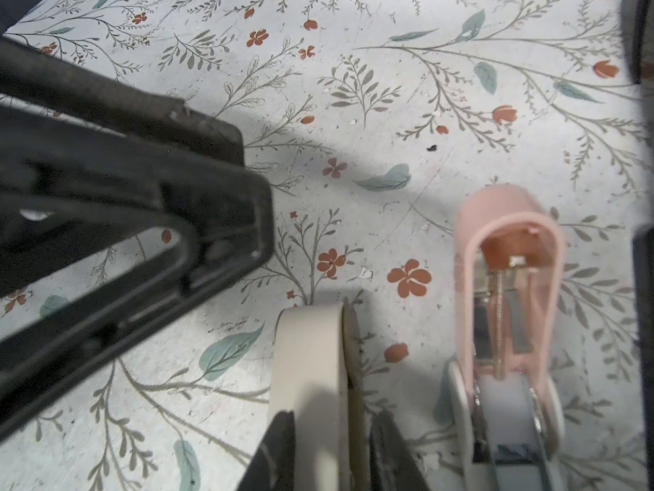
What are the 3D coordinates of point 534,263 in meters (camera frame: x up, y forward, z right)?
(-0.004, 0.086, 0.052)

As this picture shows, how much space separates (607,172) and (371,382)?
0.13 meters

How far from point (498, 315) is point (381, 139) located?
0.11 meters

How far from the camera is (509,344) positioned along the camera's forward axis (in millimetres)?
101

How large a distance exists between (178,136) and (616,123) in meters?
0.18

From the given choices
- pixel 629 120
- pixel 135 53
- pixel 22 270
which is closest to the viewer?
pixel 22 270

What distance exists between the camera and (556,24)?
18.6 cm

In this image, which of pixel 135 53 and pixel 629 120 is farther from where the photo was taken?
pixel 135 53

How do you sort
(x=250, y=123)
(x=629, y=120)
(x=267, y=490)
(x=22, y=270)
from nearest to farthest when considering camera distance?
(x=267, y=490) → (x=22, y=270) → (x=629, y=120) → (x=250, y=123)

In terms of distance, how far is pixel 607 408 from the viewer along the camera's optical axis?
0.12m

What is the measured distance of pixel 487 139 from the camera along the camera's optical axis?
168 mm

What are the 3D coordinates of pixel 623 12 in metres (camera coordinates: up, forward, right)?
(0.113, 0.174, 0.154)

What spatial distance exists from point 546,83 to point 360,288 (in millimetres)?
137

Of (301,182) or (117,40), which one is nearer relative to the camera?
(301,182)

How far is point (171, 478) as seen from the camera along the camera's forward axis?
0.14 meters

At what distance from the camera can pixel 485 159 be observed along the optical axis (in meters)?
0.16

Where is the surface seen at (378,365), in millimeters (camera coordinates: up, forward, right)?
(-44, 139, 20)

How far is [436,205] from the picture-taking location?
16.0 centimetres

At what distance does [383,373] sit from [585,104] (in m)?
0.15

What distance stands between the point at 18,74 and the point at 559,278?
12.5 cm

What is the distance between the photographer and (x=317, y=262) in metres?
0.16

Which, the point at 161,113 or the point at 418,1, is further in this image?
the point at 418,1

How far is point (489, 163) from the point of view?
16.2 centimetres
